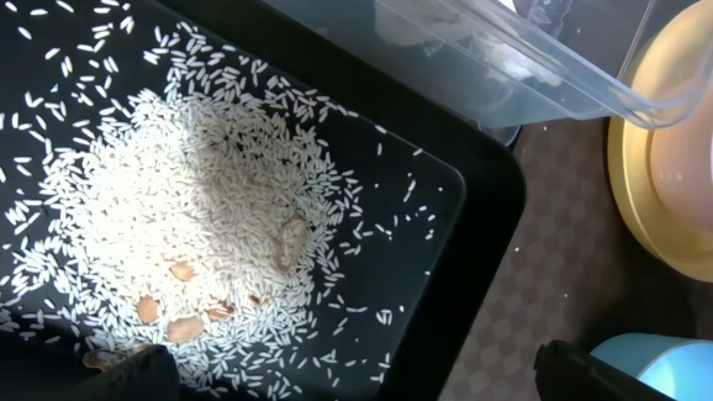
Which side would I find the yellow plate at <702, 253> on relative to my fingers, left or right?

right

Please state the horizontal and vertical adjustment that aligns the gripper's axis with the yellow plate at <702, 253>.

right 0.247 meters, then down 0.070 meters

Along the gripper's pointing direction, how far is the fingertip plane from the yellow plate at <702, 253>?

0.172 meters

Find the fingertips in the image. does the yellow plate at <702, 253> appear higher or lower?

higher

